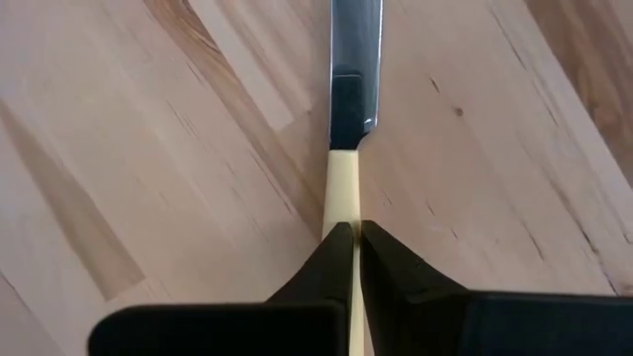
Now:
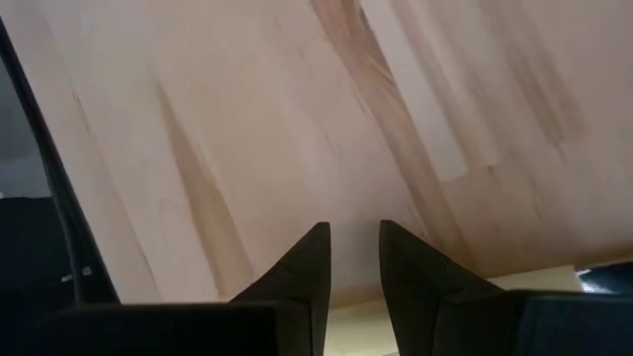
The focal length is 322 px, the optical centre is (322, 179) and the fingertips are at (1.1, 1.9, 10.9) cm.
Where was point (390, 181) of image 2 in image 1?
[236, 144]
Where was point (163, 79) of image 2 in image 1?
out of view
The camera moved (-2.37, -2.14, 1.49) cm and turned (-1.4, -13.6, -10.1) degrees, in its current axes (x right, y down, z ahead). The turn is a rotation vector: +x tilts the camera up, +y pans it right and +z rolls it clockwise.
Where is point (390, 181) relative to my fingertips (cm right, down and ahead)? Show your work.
In image 1: (236, 144)
Lens distortion: small
Corrected for the turn = (236, 144) rotated by (1.4, 13.6, 10.1) degrees = (322, 130)
Shift in x = 322 - 390 = -68 px
Pixels from centre = 322 - 322 = 0 px
Depth = (focal length · move right - pixels from centre · move ahead) / shift = (322 · (-2.37) - 0 · 1.49) / (-68) = (-763.14 - 0) / (-68) = -763.14 / (-68) = 11.2 cm
Right of the camera = (x - centre x) · depth / focal length = (390 - 322) · 11.2 / 322 = 2.4 cm
Down from the camera = (y - centre y) · depth / focal length = (181 - 179) · 11.2 / 322 = 0.1 cm
From the fingertips = (right, down, depth) - fingertips = (2.4, 0.1, 11.2) - (1.1, 1.9, 10.9) = (1.3, -1.8, 0.3) cm
Between the fingers? maybe
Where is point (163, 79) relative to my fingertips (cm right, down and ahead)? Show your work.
In image 1: out of view, so can't triangulate
Depth ≈ 15.6 cm
Right of the camera = (x - centre x) · depth / focal length = (163 - 322) · 15.6 / 322 = -7.7 cm
Down from the camera = (y - centre y) · depth / focal length = (79 - 179) · 15.6 / 322 = -4.8 cm
From the fingertips = (right, down, depth) - fingertips = (-7.7, -4.8, 15.6) - (1.1, 1.9, 10.9) = (-8.8, -6.7, 4.7) cm
Between the fingers? no
